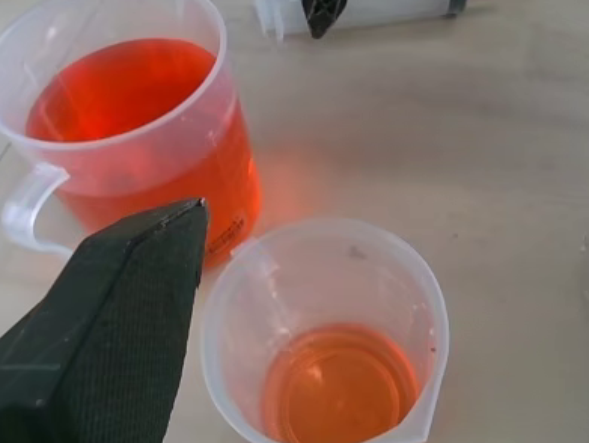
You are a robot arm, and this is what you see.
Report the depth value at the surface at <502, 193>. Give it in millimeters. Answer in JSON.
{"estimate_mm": 281}
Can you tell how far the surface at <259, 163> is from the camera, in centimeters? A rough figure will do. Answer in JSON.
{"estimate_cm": 30}
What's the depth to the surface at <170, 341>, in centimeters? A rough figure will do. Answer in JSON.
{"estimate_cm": 8}
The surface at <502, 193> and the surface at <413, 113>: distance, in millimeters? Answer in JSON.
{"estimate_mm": 65}
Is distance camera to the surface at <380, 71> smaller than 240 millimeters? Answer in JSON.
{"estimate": false}
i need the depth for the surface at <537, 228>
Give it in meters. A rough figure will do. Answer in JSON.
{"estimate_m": 0.27}
